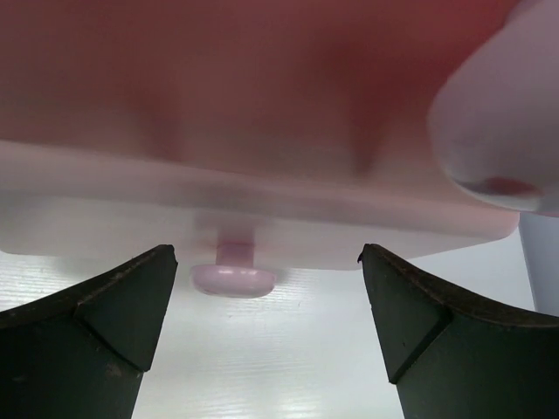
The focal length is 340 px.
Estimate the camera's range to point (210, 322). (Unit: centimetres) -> about 37.1 centimetres
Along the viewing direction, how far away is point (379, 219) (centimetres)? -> about 16.4 centimetres
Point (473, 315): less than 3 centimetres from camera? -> nope
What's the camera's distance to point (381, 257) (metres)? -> about 0.126 metres
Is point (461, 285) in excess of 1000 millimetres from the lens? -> nope
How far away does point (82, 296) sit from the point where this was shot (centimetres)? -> about 8.9 centimetres
